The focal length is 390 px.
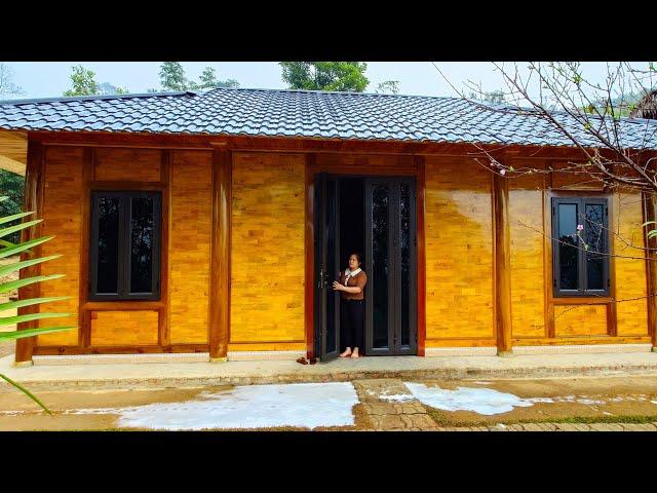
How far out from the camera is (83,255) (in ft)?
17.1

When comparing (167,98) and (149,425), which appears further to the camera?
(167,98)

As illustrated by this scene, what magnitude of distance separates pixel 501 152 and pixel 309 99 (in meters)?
4.09

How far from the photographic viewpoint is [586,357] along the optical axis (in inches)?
216

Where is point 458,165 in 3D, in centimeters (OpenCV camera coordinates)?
(194, -121, 581)

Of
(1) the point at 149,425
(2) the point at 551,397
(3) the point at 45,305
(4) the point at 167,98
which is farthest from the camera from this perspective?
(4) the point at 167,98

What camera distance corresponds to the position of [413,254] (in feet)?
18.7

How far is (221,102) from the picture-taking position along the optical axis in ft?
21.7

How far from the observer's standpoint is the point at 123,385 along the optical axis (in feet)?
14.9

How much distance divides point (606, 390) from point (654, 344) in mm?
2218

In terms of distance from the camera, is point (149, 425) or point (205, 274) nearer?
point (149, 425)

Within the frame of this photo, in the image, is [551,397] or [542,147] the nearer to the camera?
[551,397]

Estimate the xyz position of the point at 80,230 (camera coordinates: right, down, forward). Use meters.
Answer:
(-3.34, -0.21, 5.23)

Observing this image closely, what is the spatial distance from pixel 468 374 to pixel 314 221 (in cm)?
288

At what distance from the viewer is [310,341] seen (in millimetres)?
5473

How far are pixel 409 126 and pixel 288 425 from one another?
164 inches

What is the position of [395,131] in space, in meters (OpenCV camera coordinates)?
(0.90, -1.54, 5.21)

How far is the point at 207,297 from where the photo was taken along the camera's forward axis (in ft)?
17.7

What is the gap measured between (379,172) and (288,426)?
3641mm

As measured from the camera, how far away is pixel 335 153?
565 centimetres

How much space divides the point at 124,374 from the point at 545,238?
20.0ft

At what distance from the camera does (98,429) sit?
336 centimetres

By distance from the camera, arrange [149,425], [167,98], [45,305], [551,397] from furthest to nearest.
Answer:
[167,98] → [45,305] → [551,397] → [149,425]
